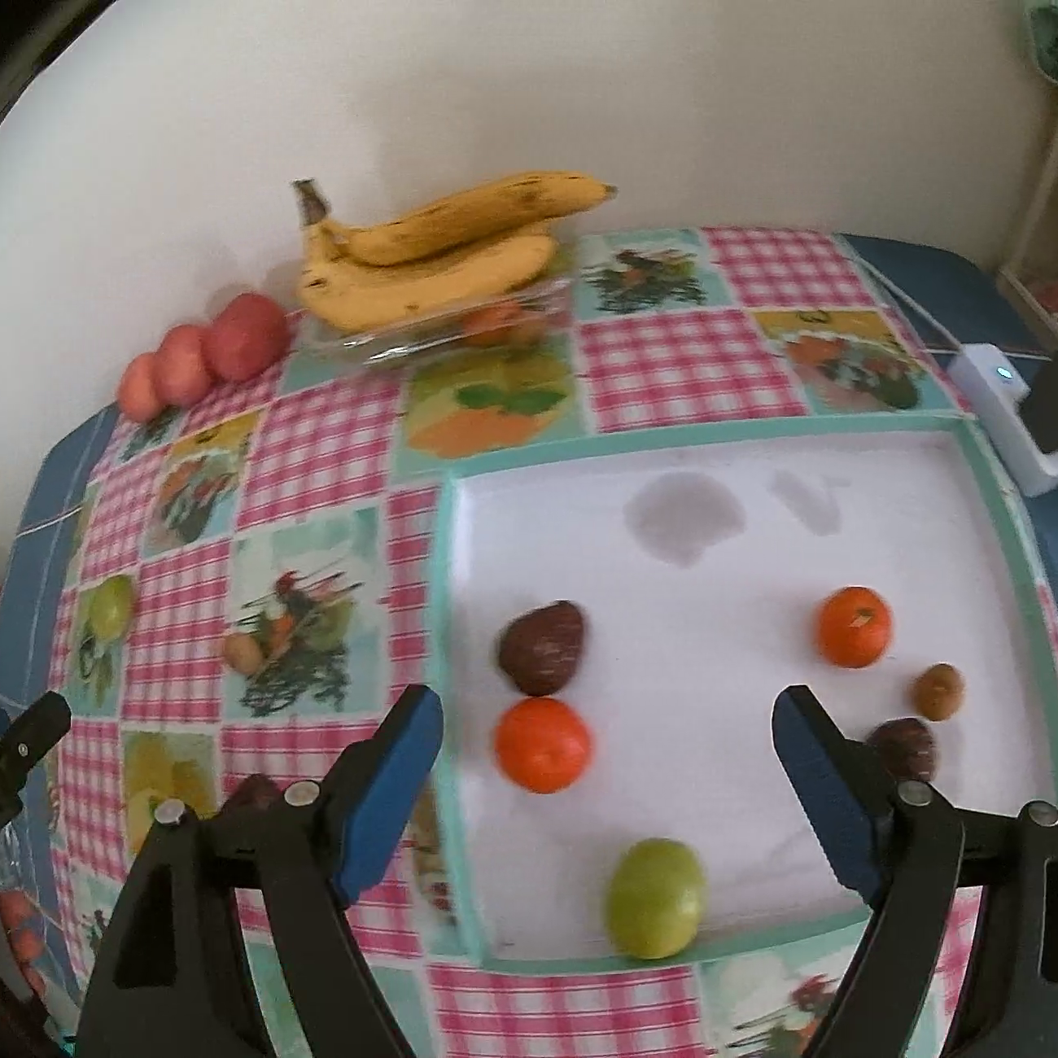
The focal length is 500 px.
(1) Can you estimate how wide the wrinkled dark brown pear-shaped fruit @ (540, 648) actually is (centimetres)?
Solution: 4.0 centimetres
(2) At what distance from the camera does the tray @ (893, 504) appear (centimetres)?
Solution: 23.9 centimetres
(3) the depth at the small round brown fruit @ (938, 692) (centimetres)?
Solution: 18.0 centimetres
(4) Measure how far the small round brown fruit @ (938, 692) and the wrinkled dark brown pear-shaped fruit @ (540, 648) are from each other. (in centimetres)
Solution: 17.5 centimetres
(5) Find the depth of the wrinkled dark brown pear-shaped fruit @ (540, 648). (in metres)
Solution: 0.192 metres
